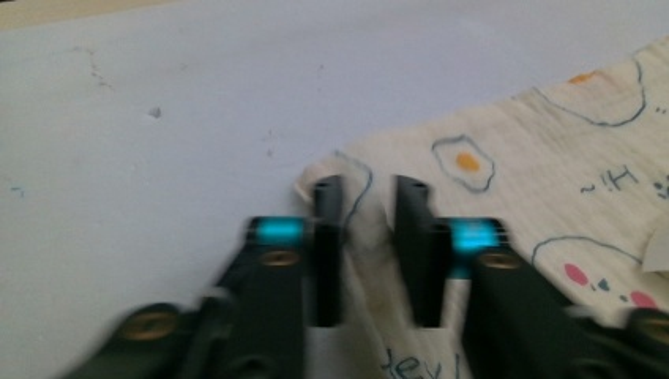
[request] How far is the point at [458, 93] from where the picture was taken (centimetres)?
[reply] 18.1
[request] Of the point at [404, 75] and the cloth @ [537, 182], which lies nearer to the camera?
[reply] cloth @ [537, 182]
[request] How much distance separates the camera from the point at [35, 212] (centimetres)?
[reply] 13.0
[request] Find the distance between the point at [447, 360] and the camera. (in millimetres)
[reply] 90
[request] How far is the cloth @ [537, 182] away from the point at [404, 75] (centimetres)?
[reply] 8.6
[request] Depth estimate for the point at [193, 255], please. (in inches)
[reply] 4.9
